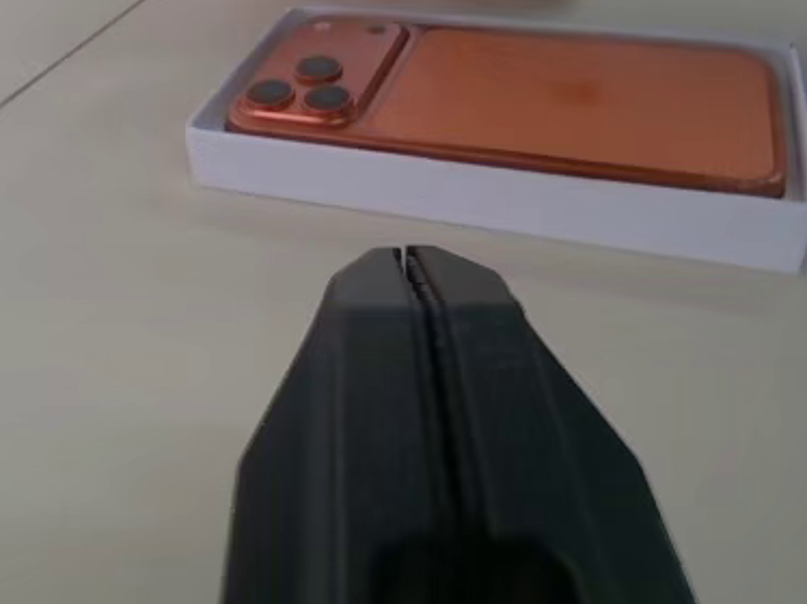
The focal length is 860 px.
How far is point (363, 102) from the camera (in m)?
0.258
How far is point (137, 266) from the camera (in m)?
0.239
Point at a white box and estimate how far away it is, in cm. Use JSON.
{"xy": [652, 218], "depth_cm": 21.8}
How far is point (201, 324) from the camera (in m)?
0.218
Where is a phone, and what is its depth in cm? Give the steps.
Location: (648, 111)
Edges: (257, 68), (785, 127)
Span in pixels = √((785 − 257)² + (127 − 68)²) = 531 px
True span ≈ 15.6 cm
Distance = focal length × true span / span in pixels = 860 × 15.6 / 531 = 25.3 cm
